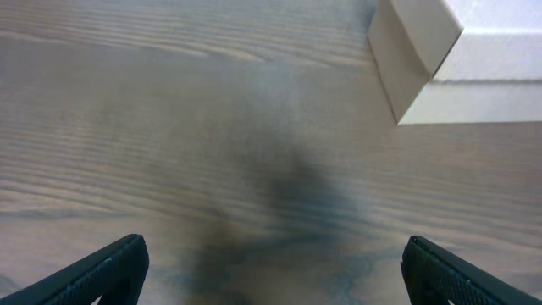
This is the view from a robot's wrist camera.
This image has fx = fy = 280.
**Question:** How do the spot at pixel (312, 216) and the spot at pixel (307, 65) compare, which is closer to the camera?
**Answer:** spot at pixel (312, 216)

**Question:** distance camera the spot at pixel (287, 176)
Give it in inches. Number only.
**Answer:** 9.0

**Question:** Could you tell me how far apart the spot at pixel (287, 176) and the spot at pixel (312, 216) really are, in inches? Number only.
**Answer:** 1.5

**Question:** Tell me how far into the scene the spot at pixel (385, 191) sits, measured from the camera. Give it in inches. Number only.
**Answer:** 8.8

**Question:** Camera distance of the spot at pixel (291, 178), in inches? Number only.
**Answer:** 9.0

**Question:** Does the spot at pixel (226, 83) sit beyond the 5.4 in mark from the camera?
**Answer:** yep

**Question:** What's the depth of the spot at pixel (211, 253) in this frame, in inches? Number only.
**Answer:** 7.7

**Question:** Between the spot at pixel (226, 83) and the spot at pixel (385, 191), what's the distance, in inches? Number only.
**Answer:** 7.2

